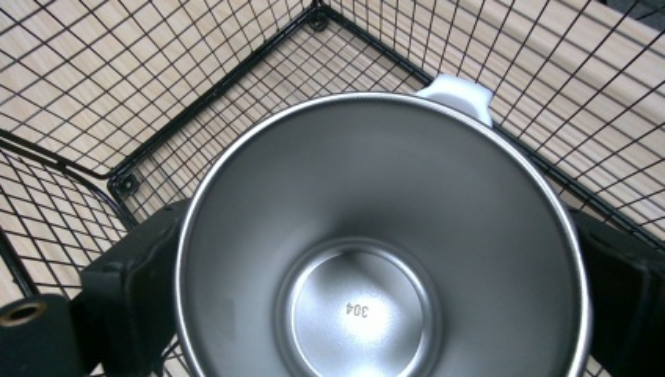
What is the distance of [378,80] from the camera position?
23.4 cm

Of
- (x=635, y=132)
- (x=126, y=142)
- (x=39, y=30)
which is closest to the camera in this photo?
(x=635, y=132)

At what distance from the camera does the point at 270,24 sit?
257 millimetres

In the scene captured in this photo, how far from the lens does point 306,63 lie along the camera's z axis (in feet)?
0.803

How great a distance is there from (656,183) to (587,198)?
1.66 inches

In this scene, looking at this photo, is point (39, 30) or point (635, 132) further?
point (39, 30)

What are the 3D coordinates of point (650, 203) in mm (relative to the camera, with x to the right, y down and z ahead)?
(179, 9, 190)

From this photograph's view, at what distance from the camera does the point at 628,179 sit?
19.5cm

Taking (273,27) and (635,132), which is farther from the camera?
(273,27)

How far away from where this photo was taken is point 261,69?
0.247m

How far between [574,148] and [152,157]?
26.8 cm

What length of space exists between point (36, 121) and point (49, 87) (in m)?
0.031

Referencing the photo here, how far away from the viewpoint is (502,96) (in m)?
0.218

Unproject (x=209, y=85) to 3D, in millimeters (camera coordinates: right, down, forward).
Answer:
(-89, -75, 248)

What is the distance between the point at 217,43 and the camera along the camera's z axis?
258 mm

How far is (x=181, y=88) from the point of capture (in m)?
0.248

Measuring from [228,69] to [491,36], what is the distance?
188 millimetres

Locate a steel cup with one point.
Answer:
(380,242)
